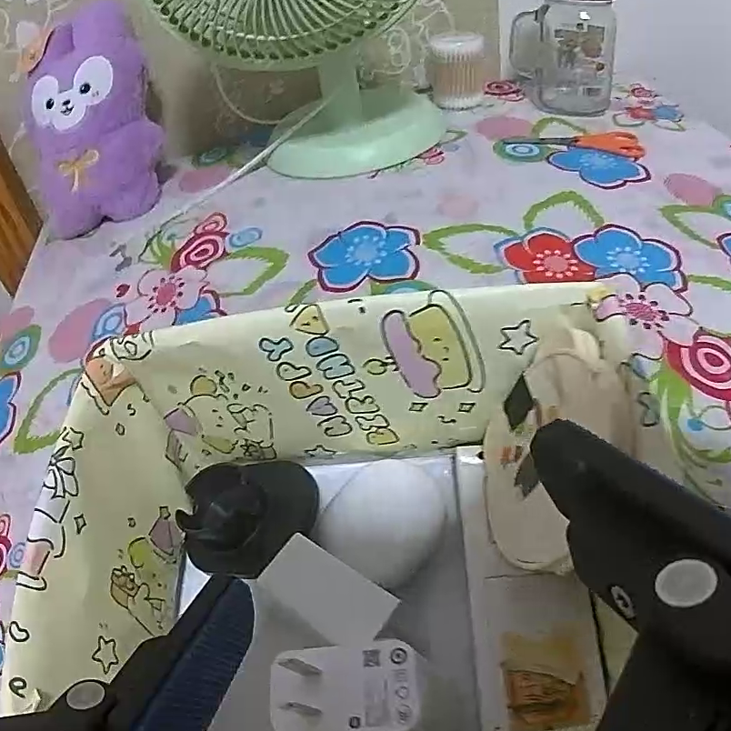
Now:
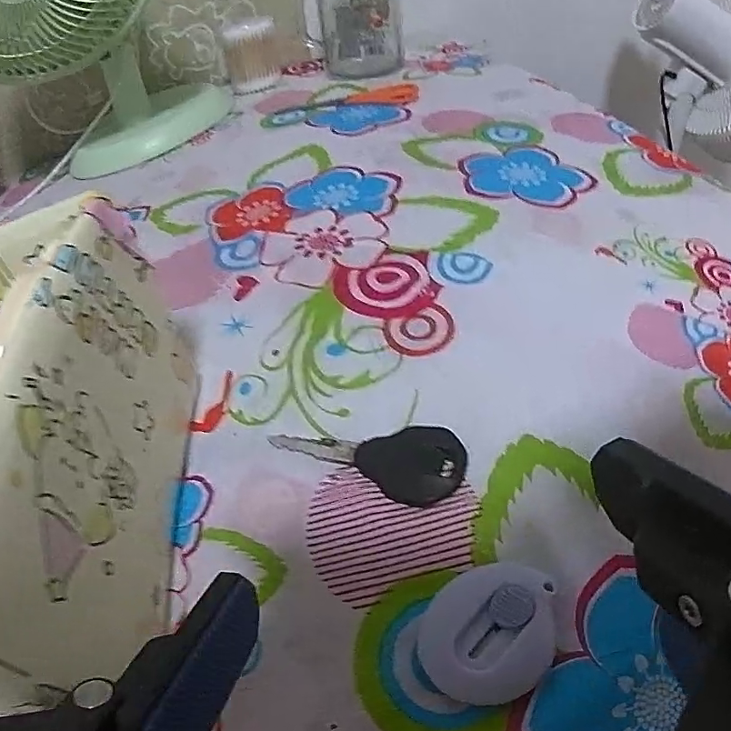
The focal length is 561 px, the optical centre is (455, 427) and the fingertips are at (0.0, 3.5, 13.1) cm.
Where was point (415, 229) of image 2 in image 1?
[714, 311]
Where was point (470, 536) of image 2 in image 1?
out of view
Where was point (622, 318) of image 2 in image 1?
out of view
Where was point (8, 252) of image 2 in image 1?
[474, 313]
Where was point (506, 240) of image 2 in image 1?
out of view
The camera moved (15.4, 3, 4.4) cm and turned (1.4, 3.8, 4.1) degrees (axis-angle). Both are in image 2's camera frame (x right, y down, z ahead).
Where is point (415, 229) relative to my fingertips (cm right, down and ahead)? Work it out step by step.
In image 1: (714, 311)
Lens distortion: too large to triangulate
Estimated depth ≈ 28.1 cm
Right of the camera ≈ -2.1 cm
Down from the camera ≈ -10.4 cm
Offset = (right, down, depth) − fingertips = (-2.1, -10.4, 28.1) − (0.0, 3.5, 13.1) = (-2.1, -13.9, 15.0) cm
Between the fingers? no
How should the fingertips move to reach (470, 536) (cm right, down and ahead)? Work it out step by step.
In image 1: out of view, so can't triangulate
Estimated depth ≈ 17.6 cm
Right of the camera = (x − centre x) × depth / focal length = (470 − 455) × 17.6 / 561 = 0.5 cm
Down from the camera = (y − centre y) × depth / focal length = (536 − 427) × 17.6 / 561 = 3.4 cm
Offset = (right, down, depth) − fingertips = (0.5, 3.4, 17.6) − (0.0, 3.5, 13.1) = (0.5, -0.1, 4.5) cm
Between the fingers? no
